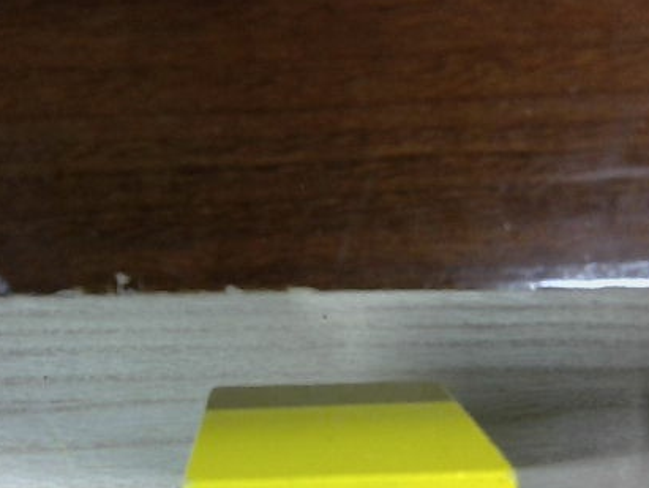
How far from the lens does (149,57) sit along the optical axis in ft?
0.386

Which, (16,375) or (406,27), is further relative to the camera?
(16,375)

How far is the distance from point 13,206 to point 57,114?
16 mm

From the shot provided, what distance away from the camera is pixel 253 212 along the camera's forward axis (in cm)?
11.9

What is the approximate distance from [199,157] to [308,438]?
50mm

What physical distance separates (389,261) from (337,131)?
0.023 meters

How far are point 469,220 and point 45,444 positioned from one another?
0.472 feet

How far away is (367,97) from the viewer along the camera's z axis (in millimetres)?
121

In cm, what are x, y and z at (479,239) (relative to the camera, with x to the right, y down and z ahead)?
(2.5, -0.1, 12.3)

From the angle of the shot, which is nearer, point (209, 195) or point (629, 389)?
point (209, 195)

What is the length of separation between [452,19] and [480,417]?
0.130 metres

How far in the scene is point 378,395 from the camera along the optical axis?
0.147 metres

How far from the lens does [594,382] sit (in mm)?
218

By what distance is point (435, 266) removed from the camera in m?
0.123

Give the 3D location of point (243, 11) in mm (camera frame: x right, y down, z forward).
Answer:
(-13, -38, 119)

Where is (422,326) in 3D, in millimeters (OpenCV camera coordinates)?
(28, 24, 213)

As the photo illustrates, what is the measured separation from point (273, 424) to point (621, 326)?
131mm

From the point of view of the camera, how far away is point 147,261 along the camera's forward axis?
0.118 m

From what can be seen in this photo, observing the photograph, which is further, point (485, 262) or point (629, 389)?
point (629, 389)

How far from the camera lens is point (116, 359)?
204mm

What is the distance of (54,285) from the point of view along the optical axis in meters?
0.116
